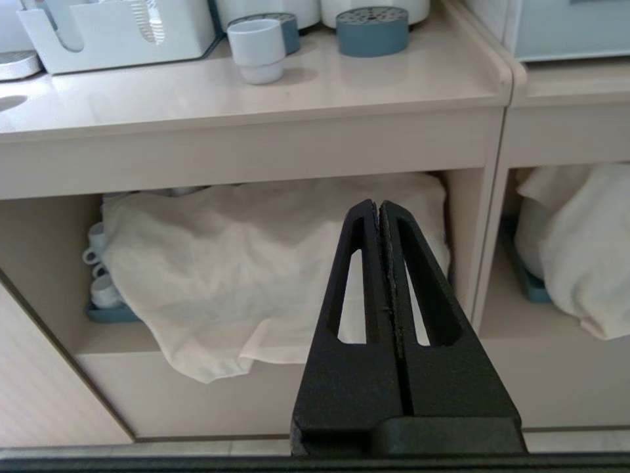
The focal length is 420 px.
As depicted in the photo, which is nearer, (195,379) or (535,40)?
(535,40)

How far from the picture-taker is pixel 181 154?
591 millimetres

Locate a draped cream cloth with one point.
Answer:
(262, 263)

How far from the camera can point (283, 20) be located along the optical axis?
0.730 m

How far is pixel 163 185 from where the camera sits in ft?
2.072

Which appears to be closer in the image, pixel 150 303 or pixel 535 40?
pixel 535 40

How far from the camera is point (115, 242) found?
90.8 cm

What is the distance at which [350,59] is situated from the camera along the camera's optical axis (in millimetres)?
675

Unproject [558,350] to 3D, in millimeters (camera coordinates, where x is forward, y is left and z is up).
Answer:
(817, -486, -227)

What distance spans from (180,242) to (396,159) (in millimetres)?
502

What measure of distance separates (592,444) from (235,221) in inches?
38.85

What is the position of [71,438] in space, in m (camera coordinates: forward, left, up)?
(1.123, 0.618, -0.513)

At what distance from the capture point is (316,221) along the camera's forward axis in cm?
81.5

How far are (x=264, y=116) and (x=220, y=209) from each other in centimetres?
36.9

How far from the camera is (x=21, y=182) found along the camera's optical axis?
2.100ft

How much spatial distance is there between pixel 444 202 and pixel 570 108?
0.373 meters

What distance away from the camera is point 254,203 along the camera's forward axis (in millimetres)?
875

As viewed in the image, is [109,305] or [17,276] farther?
[109,305]

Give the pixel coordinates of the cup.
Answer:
[256, 48]
